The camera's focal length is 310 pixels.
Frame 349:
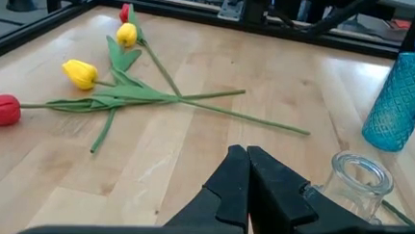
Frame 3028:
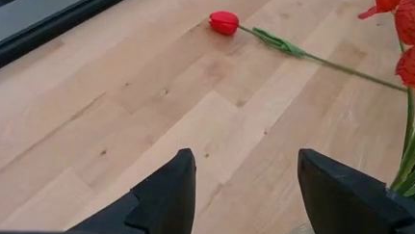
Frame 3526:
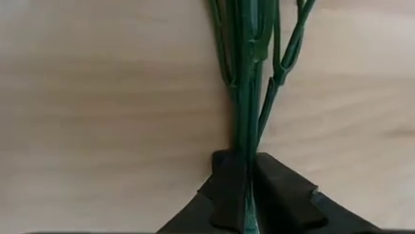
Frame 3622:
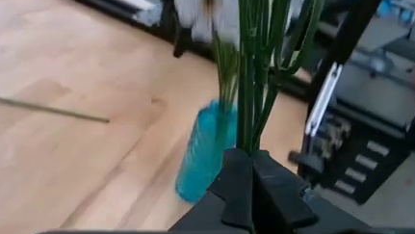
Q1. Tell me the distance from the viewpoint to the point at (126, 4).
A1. Approximately 791mm.

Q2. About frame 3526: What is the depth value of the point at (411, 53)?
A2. 142mm or so.

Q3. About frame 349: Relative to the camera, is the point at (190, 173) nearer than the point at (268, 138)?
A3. yes

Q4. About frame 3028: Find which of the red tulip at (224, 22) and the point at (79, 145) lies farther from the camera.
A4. Looks like the red tulip at (224, 22).

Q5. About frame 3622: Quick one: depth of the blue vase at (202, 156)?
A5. Looks like 362mm.

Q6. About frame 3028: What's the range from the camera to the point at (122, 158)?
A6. 367mm, roughly.

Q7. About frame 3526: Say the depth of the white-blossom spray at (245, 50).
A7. Somewhere near 101mm.

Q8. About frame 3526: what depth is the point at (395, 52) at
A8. It's about 138mm away.

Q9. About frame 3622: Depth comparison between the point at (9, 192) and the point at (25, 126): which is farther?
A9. The point at (25, 126) is deeper.

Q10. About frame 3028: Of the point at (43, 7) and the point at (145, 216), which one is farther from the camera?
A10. It's the point at (43, 7).

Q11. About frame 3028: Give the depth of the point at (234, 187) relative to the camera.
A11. 379mm.

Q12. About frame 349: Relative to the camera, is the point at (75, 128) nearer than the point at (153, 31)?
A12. yes

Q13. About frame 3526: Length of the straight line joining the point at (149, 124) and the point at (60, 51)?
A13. Somewhere around 35mm.

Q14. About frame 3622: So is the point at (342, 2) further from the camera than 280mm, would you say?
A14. yes

